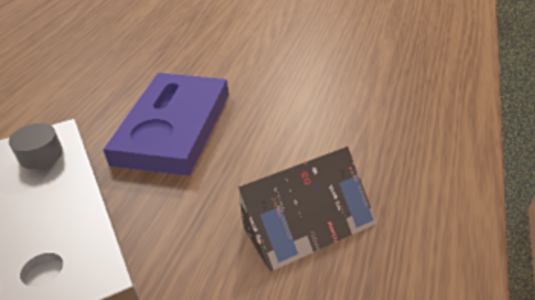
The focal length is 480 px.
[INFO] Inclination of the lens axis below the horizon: 41°
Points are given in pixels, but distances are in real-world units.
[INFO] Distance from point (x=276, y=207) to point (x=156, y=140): 13 cm
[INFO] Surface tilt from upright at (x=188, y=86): 90°
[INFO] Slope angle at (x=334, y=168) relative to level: 43°
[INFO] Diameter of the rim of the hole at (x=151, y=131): 3 cm
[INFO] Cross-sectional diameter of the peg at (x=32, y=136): 3 cm
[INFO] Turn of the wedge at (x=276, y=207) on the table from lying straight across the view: 26°
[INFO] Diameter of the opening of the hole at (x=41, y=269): 2 cm
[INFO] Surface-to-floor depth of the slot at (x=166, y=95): 1 cm
